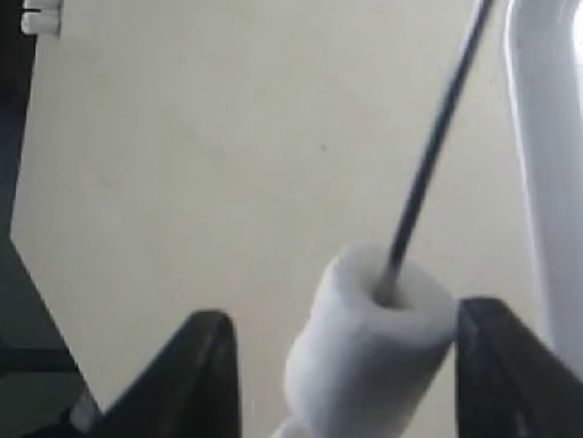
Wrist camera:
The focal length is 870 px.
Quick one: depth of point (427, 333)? roughly 11 centimetres
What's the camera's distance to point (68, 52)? roughly 69 centimetres
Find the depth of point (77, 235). roughly 66 centimetres
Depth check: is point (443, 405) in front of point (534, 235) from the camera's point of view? no
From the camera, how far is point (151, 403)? roughly 9 centimetres
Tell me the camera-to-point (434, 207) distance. roughly 30 centimetres
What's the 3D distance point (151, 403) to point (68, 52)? roughly 63 centimetres
